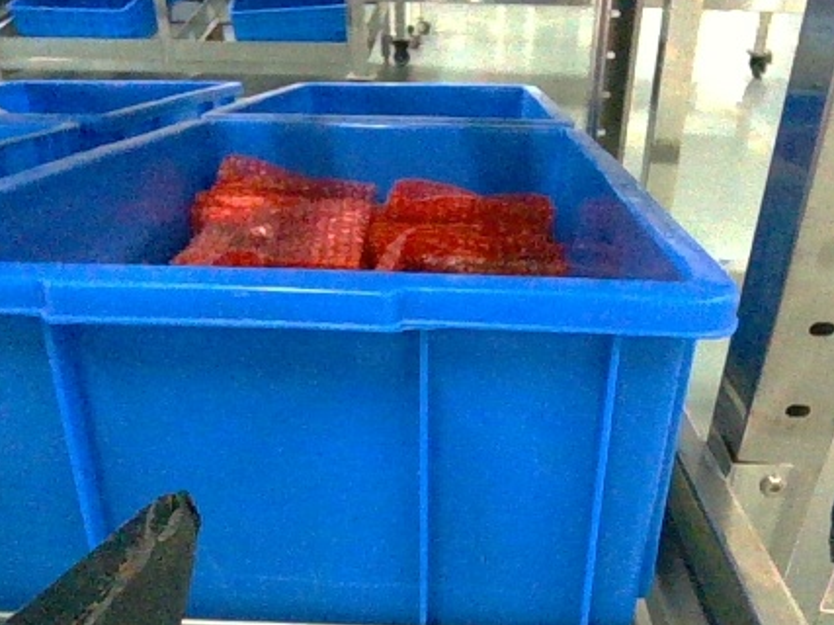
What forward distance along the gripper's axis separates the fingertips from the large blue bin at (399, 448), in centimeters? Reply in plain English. 15.9 centimeters along the approach axis.
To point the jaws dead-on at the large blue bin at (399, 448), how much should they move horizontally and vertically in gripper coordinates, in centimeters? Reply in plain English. The gripper should go 2.5 centimeters to the left and 10.9 centimeters down.
